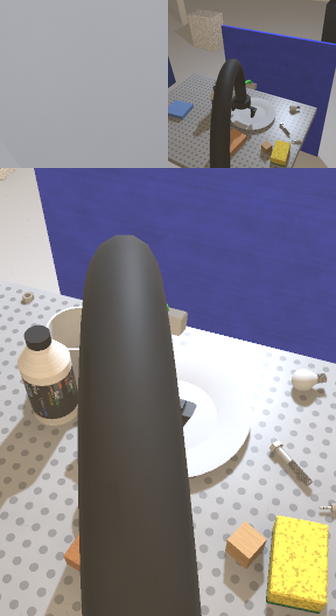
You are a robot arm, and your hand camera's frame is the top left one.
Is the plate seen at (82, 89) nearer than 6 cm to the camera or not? nope
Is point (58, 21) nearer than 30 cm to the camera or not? yep
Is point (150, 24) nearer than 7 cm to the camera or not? nope
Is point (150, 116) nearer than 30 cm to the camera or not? yep
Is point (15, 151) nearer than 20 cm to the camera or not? yep
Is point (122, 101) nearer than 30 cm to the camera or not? yep
